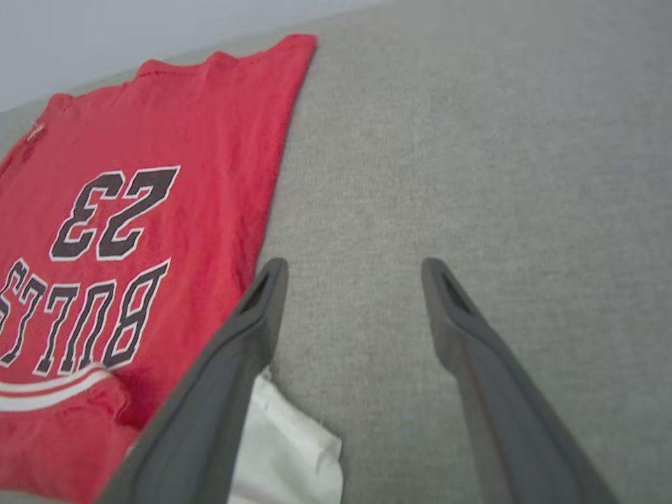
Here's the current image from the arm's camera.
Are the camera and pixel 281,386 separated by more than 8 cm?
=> Yes
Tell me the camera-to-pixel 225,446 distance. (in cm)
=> 6.3 cm
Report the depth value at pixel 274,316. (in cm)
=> 9.1 cm
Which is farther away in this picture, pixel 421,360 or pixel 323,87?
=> Pixel 323,87
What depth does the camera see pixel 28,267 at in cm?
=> 26.9 cm
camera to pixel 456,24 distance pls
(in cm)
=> 27.9 cm
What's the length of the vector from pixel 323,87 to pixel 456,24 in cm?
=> 12.6 cm
